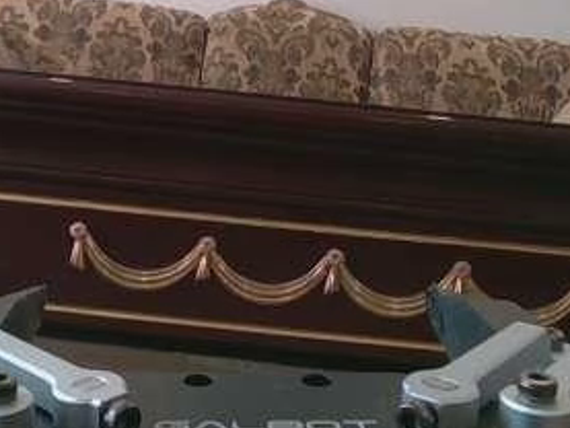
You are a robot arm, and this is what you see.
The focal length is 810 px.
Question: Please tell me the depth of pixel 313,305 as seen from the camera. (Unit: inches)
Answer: Roughly 28.0 in.

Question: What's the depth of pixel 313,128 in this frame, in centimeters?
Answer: Roughly 66.8 cm.

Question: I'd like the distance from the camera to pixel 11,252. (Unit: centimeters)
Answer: Roughly 68.3 cm.

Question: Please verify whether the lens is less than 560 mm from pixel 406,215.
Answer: No.

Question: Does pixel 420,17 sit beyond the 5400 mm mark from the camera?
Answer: No.

